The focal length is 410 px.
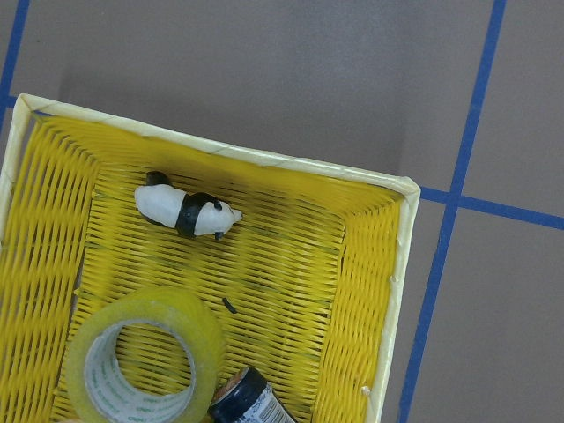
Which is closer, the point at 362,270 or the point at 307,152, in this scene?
the point at 362,270

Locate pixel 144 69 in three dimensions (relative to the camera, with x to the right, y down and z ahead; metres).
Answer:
(-0.118, -0.121, 0.349)

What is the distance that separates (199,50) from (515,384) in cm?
38.9

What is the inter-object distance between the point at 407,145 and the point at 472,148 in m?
0.054

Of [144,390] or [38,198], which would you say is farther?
[144,390]

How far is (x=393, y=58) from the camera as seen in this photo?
34.0 cm

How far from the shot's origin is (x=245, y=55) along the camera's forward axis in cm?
34.5

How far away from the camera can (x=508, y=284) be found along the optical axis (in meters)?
0.339

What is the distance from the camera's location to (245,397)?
0.301m

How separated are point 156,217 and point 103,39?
0.561 ft

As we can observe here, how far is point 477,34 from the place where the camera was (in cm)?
33.6

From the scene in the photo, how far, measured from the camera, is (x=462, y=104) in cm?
33.8

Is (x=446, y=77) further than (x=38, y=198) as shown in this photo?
Yes

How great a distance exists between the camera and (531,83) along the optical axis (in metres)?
0.335

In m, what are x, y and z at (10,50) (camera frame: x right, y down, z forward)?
(-0.239, -0.140, 0.355)

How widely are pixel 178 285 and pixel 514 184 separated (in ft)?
0.960

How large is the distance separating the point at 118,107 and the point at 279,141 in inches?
5.61

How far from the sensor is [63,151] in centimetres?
31.5

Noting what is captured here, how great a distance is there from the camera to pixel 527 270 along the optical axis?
338 millimetres

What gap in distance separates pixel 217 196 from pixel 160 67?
123 mm

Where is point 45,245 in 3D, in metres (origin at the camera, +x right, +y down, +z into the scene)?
(-0.185, 0.028, 0.316)
